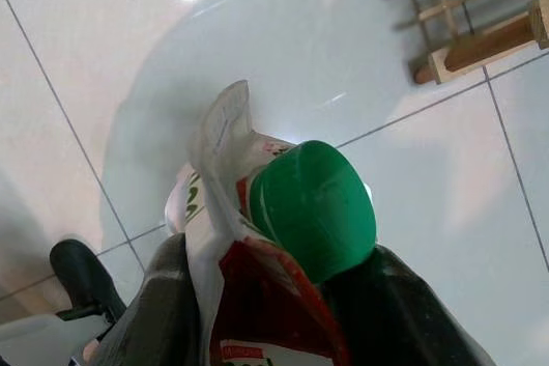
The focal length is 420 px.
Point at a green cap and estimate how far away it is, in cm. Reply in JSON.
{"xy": [310, 204], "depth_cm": 7.2}
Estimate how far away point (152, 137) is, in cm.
62.0
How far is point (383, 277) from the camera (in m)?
0.071
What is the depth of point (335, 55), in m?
0.592
